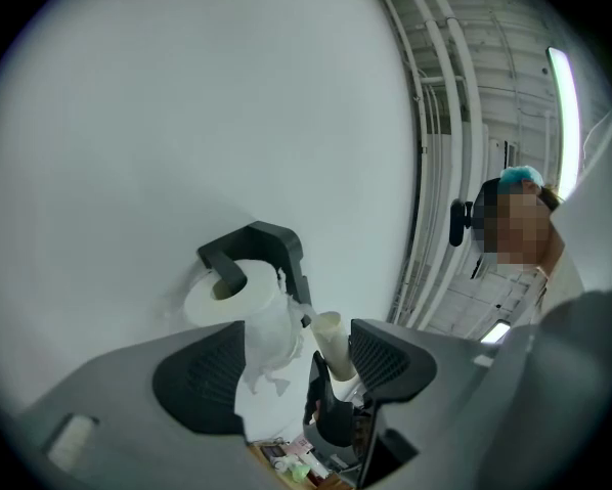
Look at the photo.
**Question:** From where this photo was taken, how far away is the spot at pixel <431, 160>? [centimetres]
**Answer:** 105.3 cm

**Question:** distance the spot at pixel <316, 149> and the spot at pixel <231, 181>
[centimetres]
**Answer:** 18.9 cm

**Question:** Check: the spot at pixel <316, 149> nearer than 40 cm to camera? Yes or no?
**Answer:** yes

